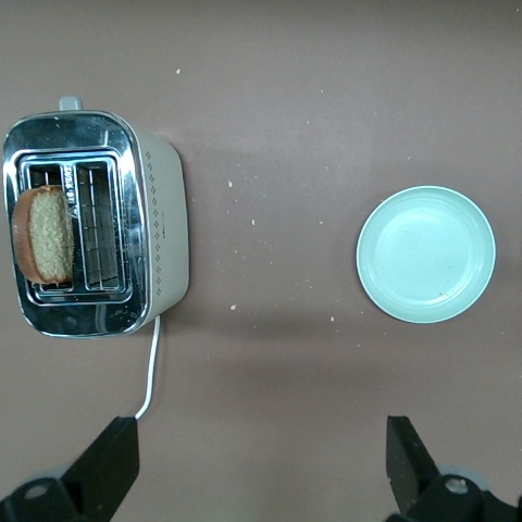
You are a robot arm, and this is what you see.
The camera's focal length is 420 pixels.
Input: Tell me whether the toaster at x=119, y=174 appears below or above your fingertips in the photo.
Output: above
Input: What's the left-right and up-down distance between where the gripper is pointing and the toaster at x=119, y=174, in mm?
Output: left 173 millimetres / up 134 millimetres
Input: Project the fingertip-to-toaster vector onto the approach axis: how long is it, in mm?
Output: 296 millimetres
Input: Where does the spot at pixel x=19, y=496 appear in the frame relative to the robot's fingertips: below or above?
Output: below
